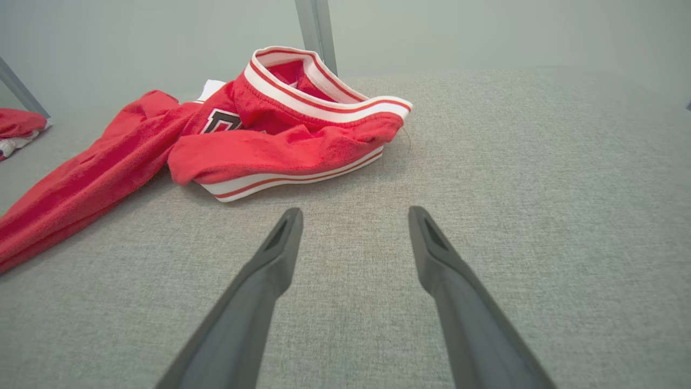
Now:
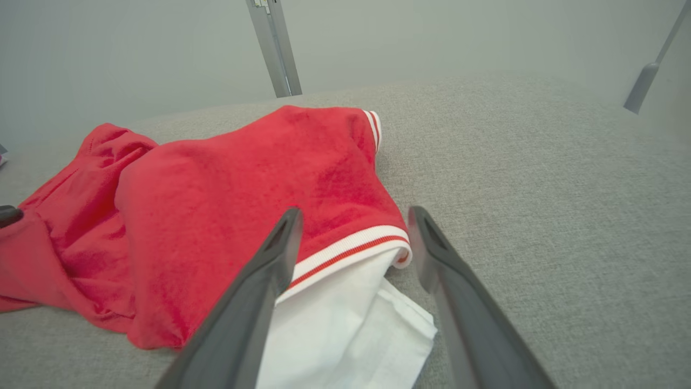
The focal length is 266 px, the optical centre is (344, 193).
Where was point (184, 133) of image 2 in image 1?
hidden
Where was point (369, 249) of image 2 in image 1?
hidden
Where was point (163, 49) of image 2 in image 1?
[203, 25]
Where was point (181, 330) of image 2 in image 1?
hidden
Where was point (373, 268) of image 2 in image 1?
hidden
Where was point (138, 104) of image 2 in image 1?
[175, 79]
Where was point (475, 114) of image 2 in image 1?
[536, 109]
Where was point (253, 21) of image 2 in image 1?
[296, 0]
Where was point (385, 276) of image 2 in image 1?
hidden
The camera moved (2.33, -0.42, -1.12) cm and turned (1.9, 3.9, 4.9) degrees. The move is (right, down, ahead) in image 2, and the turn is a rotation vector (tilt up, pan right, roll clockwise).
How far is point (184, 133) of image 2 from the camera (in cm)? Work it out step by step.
Same point in image 1: hidden, so can't triangulate
Estimated depth ≈ 33.2 cm
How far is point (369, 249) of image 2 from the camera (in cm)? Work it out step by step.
Same point in image 1: hidden, so can't triangulate
Estimated depth ≈ 13.4 cm
